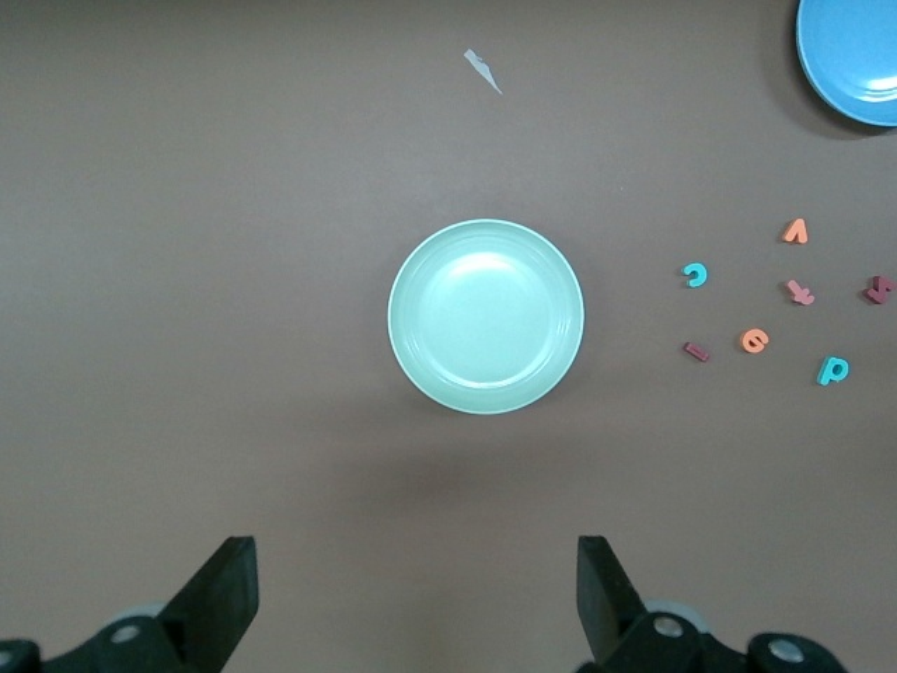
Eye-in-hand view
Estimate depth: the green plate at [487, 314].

Depth: 0.566 metres.

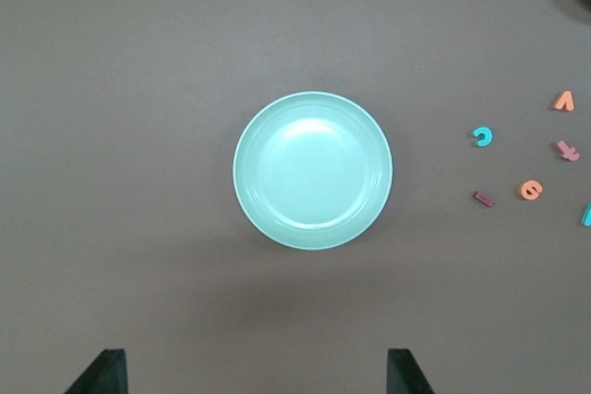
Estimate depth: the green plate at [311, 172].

Depth: 0.566 metres.

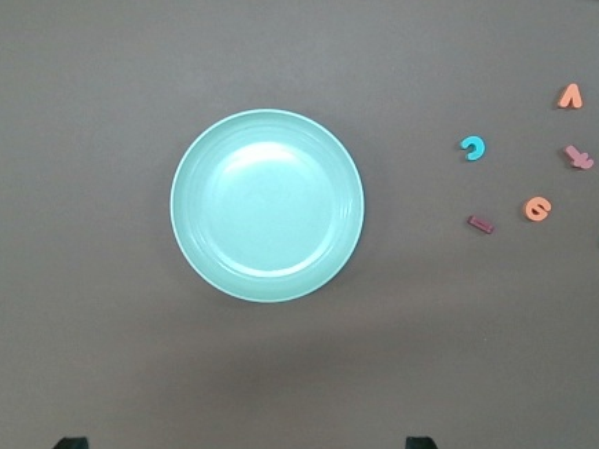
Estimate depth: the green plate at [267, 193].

Depth: 0.560 metres.

